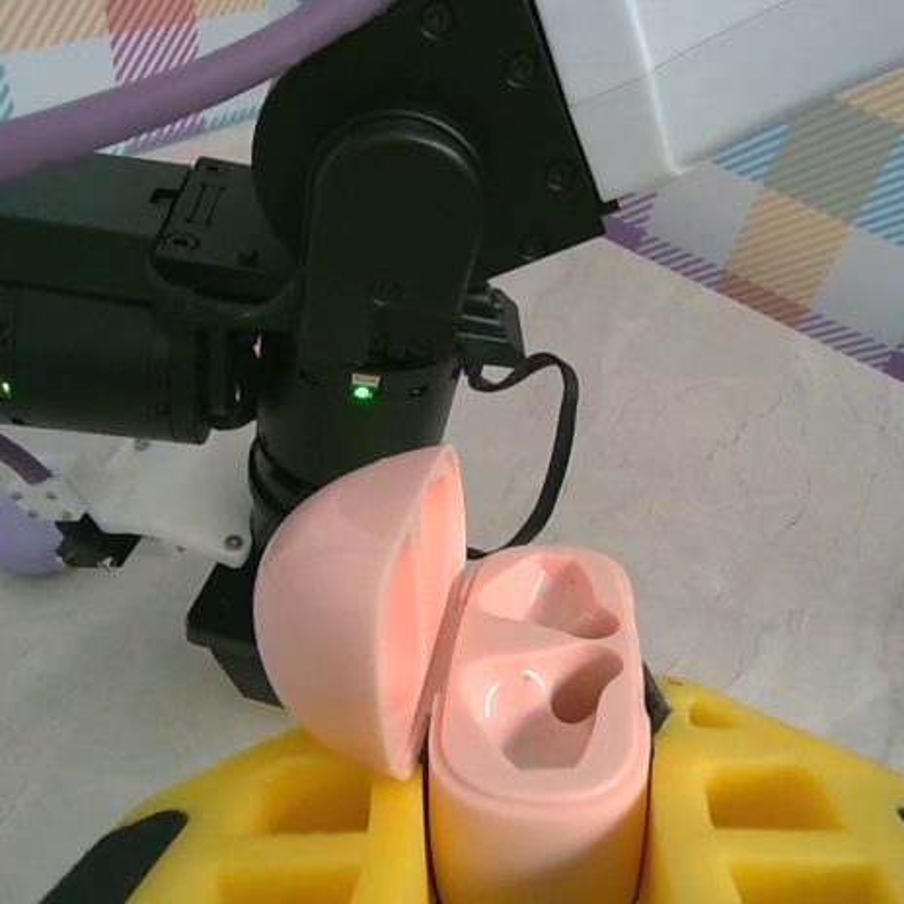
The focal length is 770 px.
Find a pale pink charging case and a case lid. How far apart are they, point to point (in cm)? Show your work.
Pale pink charging case: pixel (536, 739), depth ~ 7.3 cm
Case lid: pixel (361, 622), depth ~ 6.2 cm
Offset in the image plane ~ 2.0 cm
Depth offset = 7.3 - 6.2 = 1.1 cm
Distance = sqrt(offset in the image plane**2 + depth offset**2) = sqrt(2.0**2 + 1.1**2) = 2.3 cm
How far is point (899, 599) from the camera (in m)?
0.454
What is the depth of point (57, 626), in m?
0.329
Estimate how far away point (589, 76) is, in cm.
14.6
